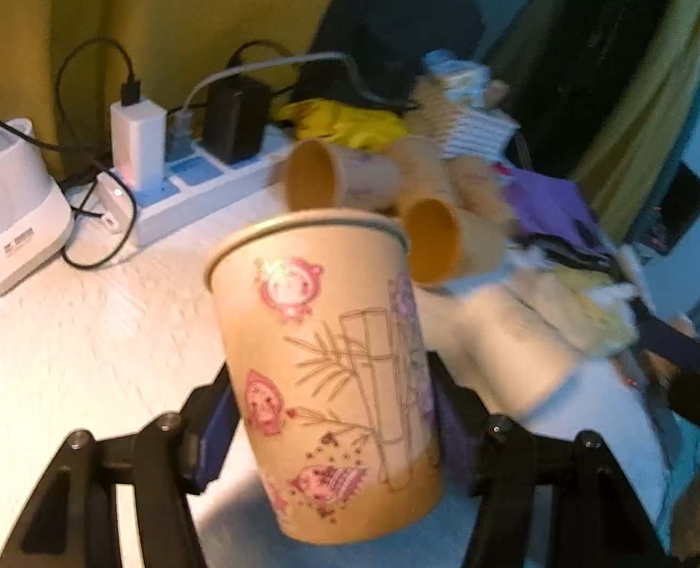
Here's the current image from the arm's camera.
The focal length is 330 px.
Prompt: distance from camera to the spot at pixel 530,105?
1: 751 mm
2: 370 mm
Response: 1

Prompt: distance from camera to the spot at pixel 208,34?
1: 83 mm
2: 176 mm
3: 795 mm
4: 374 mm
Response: 2

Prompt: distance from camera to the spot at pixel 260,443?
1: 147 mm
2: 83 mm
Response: 2

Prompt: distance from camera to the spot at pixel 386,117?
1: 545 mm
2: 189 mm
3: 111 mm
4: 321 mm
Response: 4

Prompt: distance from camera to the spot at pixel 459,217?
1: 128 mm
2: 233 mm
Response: 2

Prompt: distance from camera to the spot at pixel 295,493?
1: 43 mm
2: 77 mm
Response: 2

